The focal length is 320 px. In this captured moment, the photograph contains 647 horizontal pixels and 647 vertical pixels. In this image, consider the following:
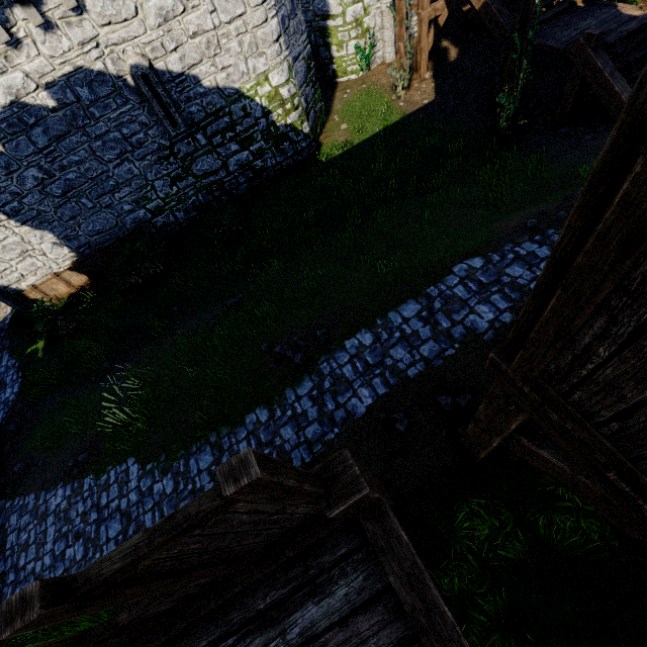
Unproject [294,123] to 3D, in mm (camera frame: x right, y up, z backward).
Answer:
(-1243, 8612, -13953)

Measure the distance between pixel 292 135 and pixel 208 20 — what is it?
4739 millimetres

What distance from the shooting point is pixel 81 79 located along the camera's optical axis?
10008 mm

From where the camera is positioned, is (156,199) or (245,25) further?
(156,199)

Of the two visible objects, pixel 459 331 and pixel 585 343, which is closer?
pixel 585 343

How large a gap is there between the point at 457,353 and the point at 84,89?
13.4 metres

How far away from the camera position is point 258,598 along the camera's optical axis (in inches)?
117

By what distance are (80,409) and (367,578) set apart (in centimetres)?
1108

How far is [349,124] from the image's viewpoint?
1570 centimetres

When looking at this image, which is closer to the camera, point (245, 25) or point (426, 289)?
point (426, 289)

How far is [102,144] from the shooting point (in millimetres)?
11359

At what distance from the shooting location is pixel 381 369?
6480 mm

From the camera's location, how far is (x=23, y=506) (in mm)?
9172

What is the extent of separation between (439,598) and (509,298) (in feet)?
16.8

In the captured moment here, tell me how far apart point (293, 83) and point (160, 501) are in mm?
15012

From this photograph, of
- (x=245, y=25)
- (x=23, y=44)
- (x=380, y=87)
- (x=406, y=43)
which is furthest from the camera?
(x=380, y=87)

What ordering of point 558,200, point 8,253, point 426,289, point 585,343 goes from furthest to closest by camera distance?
point 8,253
point 558,200
point 426,289
point 585,343

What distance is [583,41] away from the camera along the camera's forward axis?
9609 millimetres

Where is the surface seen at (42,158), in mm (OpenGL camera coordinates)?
(-9437, 5560, -10883)

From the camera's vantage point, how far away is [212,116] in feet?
40.5

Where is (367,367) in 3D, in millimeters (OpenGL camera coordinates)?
(900, -900, -6617)

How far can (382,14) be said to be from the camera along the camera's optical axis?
1592cm

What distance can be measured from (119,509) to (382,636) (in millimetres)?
7645
